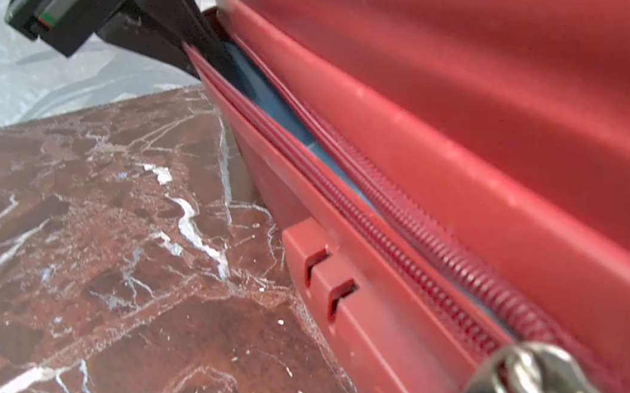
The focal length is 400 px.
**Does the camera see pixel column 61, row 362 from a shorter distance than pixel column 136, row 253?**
Yes

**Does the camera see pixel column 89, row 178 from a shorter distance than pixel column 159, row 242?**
No

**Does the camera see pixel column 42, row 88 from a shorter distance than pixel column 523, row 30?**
No

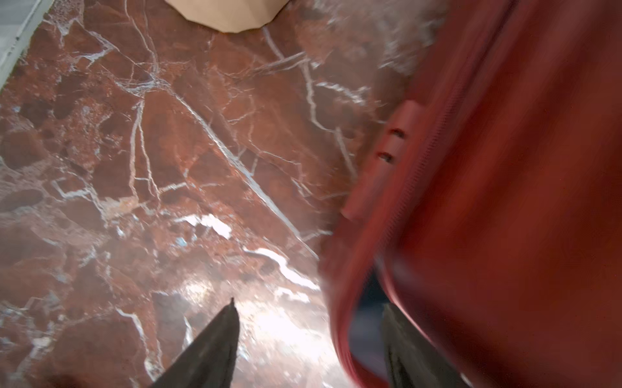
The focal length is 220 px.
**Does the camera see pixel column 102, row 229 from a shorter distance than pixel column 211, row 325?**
No

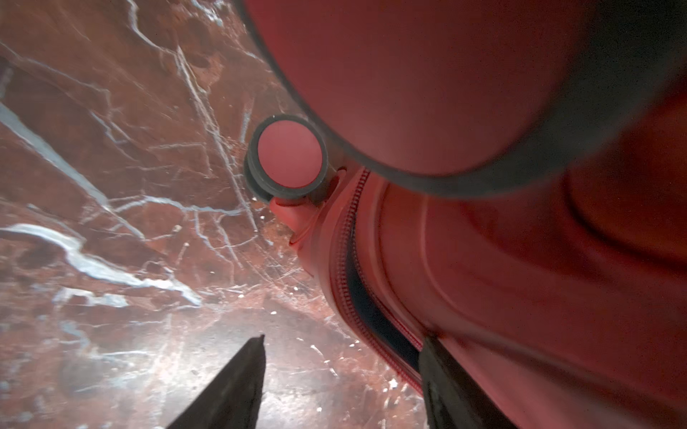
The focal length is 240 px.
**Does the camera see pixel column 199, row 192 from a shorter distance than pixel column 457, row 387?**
No

